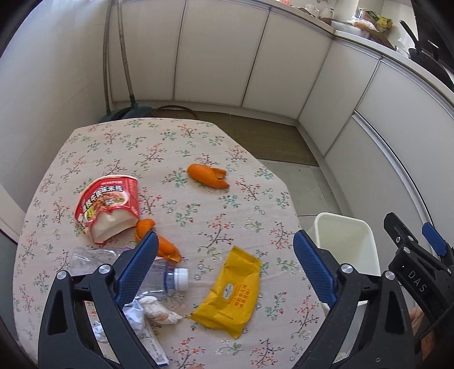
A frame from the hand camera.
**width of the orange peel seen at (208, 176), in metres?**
approximately 0.039 m

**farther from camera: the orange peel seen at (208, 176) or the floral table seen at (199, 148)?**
the floral table

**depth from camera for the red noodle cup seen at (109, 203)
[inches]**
approximately 8.4 in

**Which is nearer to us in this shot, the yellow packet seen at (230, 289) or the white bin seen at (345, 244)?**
the yellow packet

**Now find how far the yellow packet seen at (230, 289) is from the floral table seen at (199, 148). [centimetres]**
approximately 30.8 cm

